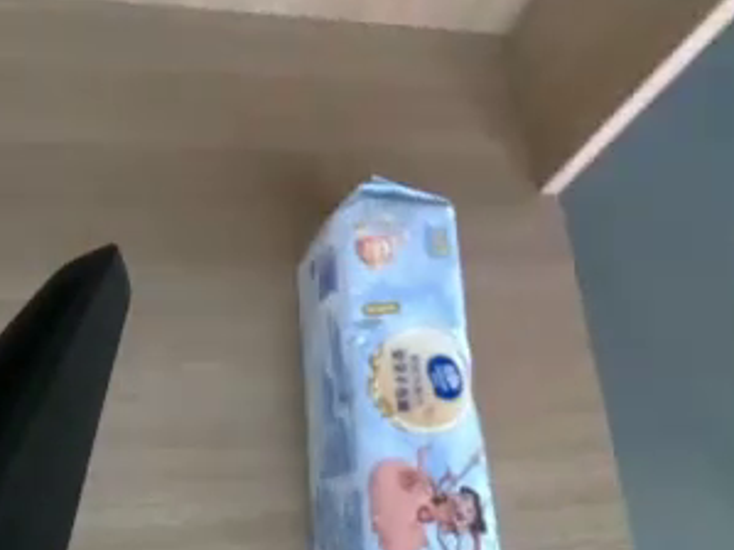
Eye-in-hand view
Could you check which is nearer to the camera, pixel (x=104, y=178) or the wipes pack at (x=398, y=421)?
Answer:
Should be the wipes pack at (x=398, y=421).
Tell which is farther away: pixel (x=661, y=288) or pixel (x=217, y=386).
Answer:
Probably pixel (x=661, y=288).
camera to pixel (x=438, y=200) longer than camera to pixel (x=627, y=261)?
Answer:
no
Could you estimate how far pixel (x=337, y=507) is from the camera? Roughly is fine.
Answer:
Roughly 41 cm from the viewpoint.
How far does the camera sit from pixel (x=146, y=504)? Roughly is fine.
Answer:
Roughly 46 cm.
